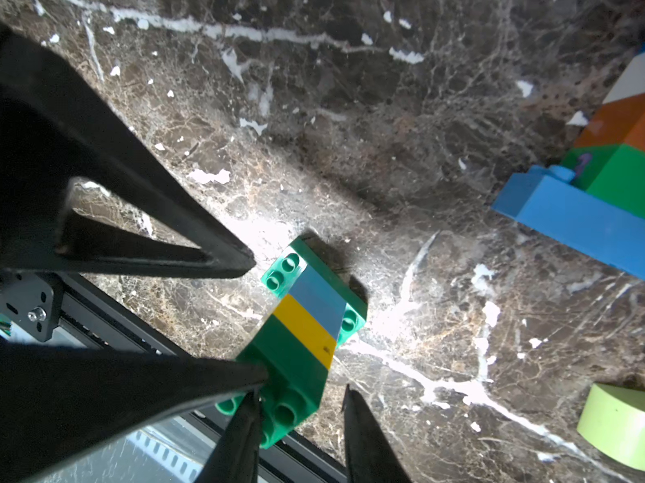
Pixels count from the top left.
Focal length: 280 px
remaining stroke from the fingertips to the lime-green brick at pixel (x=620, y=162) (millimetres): 47
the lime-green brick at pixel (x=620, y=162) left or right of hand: right
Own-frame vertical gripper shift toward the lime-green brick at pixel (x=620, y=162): up
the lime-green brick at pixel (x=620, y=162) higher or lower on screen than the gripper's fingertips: higher
